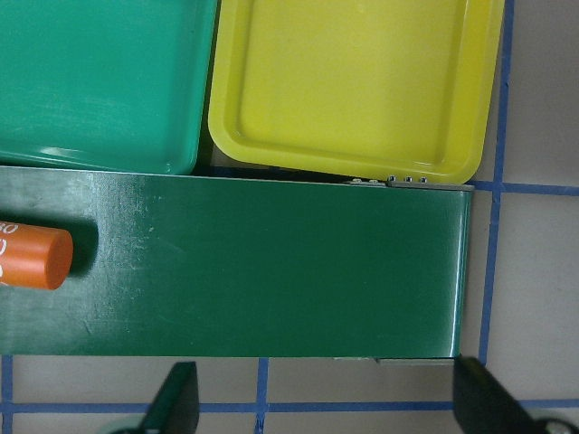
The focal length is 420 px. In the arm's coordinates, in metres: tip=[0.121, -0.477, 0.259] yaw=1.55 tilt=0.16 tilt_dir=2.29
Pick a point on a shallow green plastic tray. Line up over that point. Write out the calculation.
Shallow green plastic tray: pixel (103, 77)
Going straight down, the gripper lands at: (280, 285)
Error right in the image ~ -0.155 m
Error up in the image ~ 0.190 m
Image right, in the arm's axes = (cos(yaw), sin(yaw)) = (cos(1.55), sin(1.55)) = (0.021, 1.000)
Image up, in the arm's axes = (-sin(yaw), cos(yaw)) = (-1.000, 0.021)
Move = error right * image right + error up * image up = -0.155 * (0.021, 1.000) + 0.190 * (-1.000, 0.021) = (-0.193, -0.151) m
New position = tip + move = (0.121, -0.477) + (-0.193, -0.151) = (-0.072, -0.628) m
Distance to move = sqrt((-0.193)**2 + (-0.151)**2) = 0.245 m
Lined up before the move (within 0.02 m)? 0.245 >= 0.02, so no
